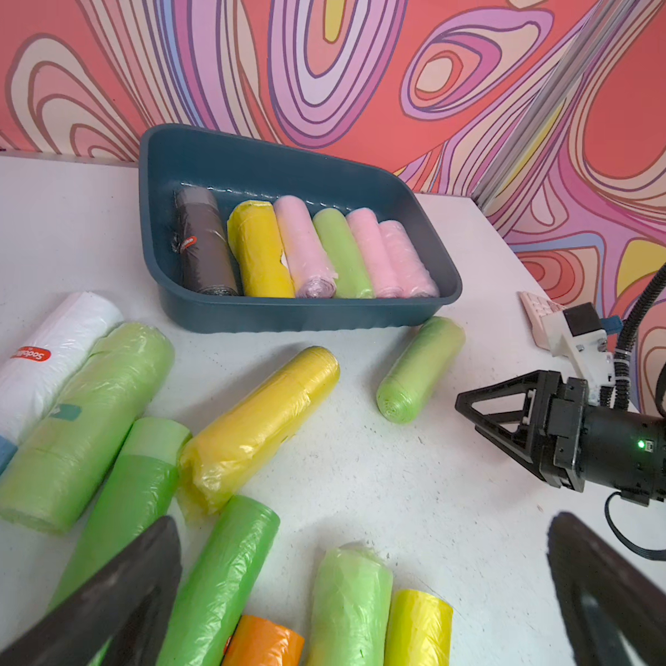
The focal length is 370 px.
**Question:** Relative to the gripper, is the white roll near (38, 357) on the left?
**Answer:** Yes

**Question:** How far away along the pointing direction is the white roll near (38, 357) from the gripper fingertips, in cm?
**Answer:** 16.0 cm

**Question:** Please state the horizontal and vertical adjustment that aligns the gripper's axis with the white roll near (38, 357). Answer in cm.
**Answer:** Left 22.4 cm, down 4.7 cm

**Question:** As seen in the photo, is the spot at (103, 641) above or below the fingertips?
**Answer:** Below

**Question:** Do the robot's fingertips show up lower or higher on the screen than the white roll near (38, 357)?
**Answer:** Lower

